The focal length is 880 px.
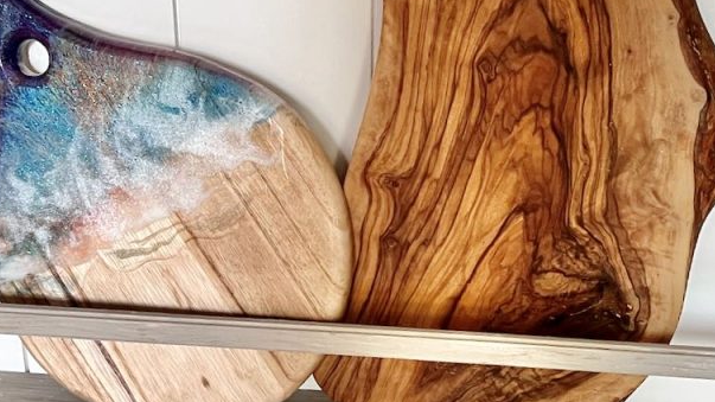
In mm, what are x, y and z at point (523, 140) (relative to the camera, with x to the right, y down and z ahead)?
(121, -44, 634)

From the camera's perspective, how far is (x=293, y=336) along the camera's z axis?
622mm

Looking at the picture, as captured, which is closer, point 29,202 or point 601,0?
point 601,0

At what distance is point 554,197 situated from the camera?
64 centimetres

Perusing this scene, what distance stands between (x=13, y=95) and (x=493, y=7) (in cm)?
37

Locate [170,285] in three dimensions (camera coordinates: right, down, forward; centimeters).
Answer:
(-15, 7, 70)

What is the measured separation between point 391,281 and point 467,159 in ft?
0.37

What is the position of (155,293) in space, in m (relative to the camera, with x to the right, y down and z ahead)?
(-0.16, 0.07, 0.70)

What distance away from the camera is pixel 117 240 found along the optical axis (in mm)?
702

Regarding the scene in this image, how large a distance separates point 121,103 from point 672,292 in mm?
437

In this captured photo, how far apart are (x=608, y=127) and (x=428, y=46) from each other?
14cm

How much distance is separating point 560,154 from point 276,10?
239mm

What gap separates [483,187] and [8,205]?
1.23 ft

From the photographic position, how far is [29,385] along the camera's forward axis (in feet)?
2.56

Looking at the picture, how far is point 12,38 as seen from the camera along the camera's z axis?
692 millimetres

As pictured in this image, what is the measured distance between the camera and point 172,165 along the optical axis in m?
0.69

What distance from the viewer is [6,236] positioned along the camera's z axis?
718 mm

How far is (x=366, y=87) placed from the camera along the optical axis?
2.24ft

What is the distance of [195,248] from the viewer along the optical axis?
689 millimetres
